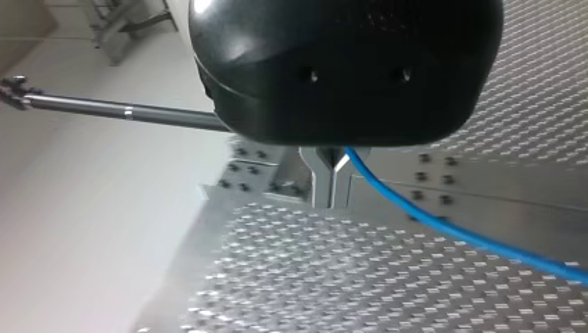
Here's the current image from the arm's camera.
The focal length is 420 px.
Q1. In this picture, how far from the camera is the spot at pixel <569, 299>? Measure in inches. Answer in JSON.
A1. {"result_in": 14.9}

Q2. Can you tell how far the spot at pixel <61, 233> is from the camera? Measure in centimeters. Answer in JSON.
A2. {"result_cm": 153.0}

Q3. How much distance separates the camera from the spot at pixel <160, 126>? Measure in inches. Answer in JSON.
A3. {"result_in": 73.3}

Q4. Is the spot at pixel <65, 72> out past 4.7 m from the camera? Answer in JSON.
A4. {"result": false}

